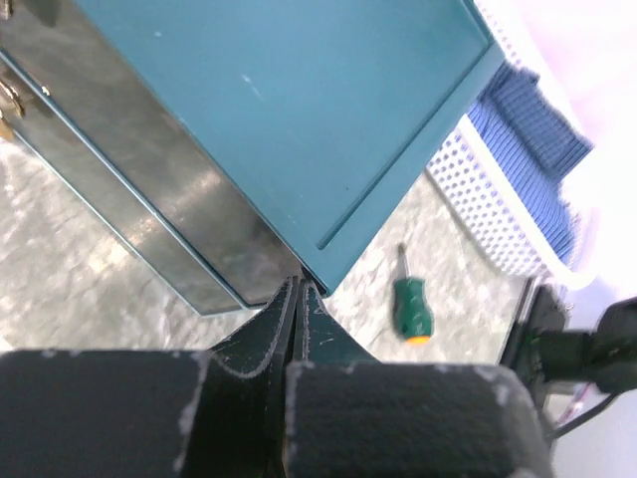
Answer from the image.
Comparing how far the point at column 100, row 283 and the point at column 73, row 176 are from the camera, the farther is the point at column 100, row 283.
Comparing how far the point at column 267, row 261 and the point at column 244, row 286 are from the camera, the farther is the point at column 244, row 286.
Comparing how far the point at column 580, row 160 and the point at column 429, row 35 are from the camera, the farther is the point at column 580, row 160.
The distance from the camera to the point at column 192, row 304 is 10.3 inches.
